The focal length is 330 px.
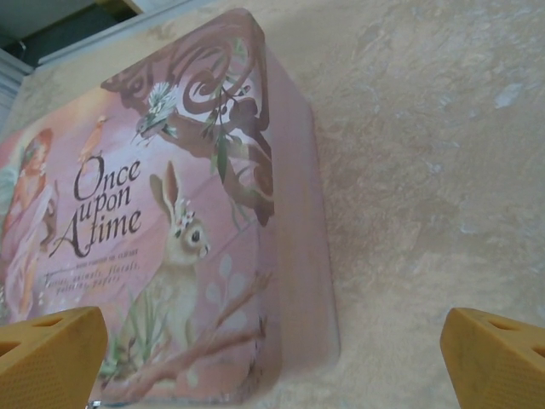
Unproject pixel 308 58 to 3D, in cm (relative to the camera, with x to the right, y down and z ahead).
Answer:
(2.5, -10.6, 24.1)

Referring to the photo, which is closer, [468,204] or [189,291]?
[189,291]

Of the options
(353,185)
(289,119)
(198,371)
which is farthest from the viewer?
(353,185)

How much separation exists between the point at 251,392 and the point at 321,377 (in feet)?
0.281

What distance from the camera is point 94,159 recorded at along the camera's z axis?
0.181 metres

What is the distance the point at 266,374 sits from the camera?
101mm

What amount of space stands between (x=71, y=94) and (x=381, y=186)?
0.414 m

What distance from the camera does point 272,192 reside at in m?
0.131

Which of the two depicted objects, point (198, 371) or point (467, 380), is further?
point (198, 371)

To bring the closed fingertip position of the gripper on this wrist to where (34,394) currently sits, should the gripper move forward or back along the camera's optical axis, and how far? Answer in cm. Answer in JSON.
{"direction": "back", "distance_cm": 2.4}

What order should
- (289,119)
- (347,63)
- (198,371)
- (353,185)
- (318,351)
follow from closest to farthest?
(198,371) → (318,351) → (289,119) → (353,185) → (347,63)

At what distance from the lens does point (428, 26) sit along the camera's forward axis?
202mm

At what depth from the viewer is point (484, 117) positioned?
0.561ft

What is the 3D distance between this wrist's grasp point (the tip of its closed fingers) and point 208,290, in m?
0.033

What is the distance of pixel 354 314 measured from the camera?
0.172 meters

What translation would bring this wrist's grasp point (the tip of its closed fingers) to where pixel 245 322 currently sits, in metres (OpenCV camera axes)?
(-0.010, 0.002, 0.011)

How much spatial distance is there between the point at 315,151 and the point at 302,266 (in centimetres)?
8.6

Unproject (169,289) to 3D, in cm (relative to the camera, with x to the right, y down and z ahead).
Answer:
(-4.0, 3.2, 12.5)

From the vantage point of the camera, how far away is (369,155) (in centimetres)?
19.5

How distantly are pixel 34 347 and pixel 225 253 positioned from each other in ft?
0.195

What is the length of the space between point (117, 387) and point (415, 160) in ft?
0.571

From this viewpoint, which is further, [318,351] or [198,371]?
[318,351]

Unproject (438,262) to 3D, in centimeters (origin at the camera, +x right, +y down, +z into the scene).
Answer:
(8.0, 2.9, 16.1)

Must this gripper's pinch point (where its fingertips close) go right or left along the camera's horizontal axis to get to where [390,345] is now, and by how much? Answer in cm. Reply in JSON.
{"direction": "right", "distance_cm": 5.5}

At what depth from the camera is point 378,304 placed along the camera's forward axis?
0.168m

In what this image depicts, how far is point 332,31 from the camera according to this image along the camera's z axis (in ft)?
0.783

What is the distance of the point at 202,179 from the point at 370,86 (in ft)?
0.438
